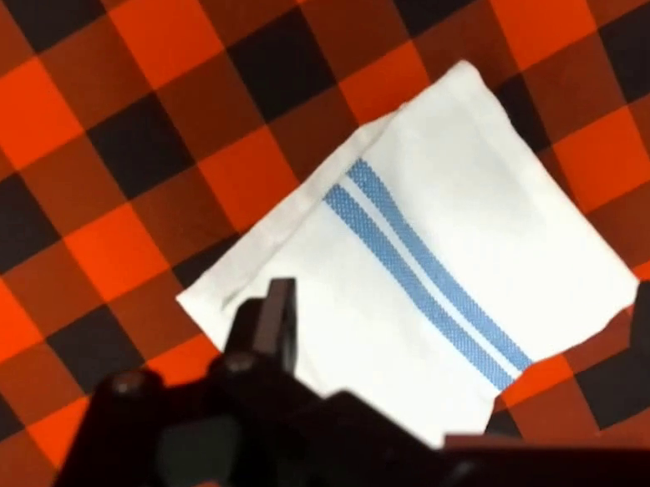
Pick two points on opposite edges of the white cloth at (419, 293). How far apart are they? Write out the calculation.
Physical span ≈ 15.3 cm
Edge pixels: (315, 171), (500, 389)
Apparent span = sqrt((500 - 315)^2 + (389 - 171)^2) = 286 px
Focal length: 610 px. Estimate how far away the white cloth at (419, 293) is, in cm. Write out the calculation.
Depth = focal length * physical span / apparent span = 610 * 15.3 / 286 = 32.6 cm
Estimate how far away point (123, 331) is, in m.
0.327
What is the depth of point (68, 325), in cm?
32.6
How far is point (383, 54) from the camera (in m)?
0.291
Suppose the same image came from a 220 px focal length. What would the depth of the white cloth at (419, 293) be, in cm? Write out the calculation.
Depth = focal length * physical span / apparent span = 220 * 15.3 / 286 = 11.8 cm
